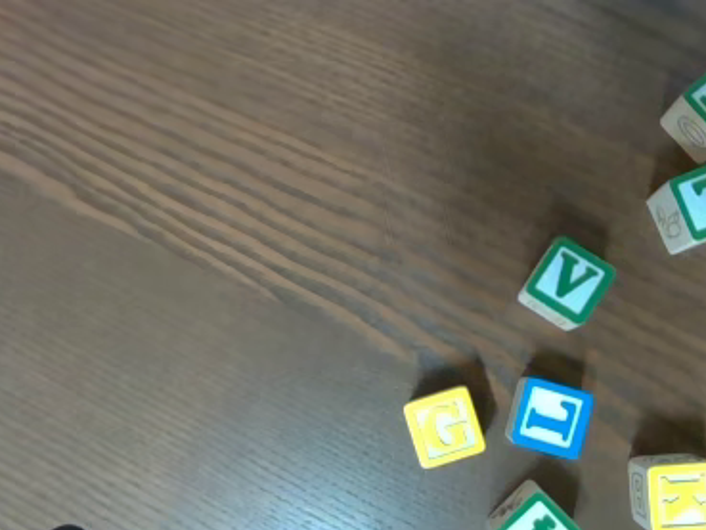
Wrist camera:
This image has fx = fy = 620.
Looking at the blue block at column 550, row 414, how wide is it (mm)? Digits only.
32

